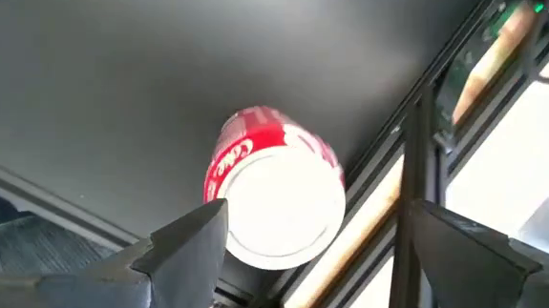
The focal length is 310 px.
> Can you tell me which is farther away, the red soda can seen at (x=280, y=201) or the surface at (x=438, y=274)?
the red soda can seen at (x=280, y=201)
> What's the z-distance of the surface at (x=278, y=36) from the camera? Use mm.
231mm
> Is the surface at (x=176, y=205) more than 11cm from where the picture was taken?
yep
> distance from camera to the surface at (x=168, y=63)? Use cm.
22.7cm
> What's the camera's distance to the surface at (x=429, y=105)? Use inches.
8.7in
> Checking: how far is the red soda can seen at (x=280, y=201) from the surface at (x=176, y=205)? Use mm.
152mm
